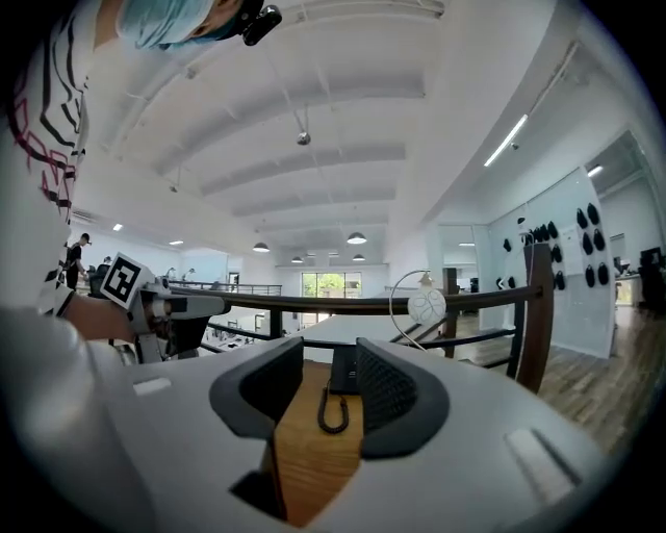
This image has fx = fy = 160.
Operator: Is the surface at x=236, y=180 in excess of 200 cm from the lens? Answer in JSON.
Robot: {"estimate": true}
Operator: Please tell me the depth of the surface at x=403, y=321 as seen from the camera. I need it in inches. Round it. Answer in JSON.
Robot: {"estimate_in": 80}
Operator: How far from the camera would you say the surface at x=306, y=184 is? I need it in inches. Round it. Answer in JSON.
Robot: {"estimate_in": 163}
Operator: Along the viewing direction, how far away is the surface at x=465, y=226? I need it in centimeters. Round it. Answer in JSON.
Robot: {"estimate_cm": 307}
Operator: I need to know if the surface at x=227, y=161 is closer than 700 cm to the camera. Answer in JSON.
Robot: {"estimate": true}
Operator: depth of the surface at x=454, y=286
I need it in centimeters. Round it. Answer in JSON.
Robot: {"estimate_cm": 184}
